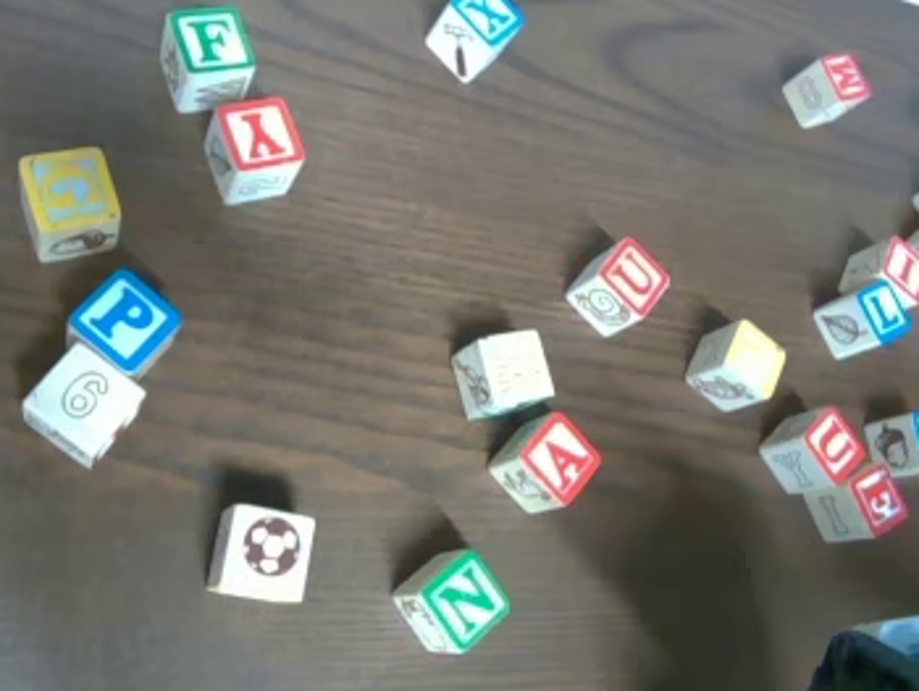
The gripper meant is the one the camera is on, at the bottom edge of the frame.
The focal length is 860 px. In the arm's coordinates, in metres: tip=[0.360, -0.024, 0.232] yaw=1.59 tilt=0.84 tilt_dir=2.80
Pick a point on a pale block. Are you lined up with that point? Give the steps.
Pale block: pixel (266, 537)
Where the gripper would land if lowered straight down: (142, 665)
Gap right in the image: about 0.036 m
Gap up in the image: about 0.044 m
Image right, in the arm's axes = (cos(yaw), sin(yaw)) = (cos(1.59), sin(1.59)) = (-0.019, 1.000)
Image up, in the arm's axes = (-sin(yaw), cos(yaw)) = (-1.000, -0.019)
Move = gap right * image right + gap up * image up = 0.036 * (-0.019, 1.000) + 0.044 * (-1.000, -0.019) = (-0.045, 0.035) m
Target = tip + move = (0.360, -0.024) + (-0.045, 0.035) = (0.315, 0.011) m
Distance to move = sqrt((-0.045)^2 + 0.035^2) = 0.057 m
Lined up (within 0.02 m)? 0.057 >= 0.02, so no
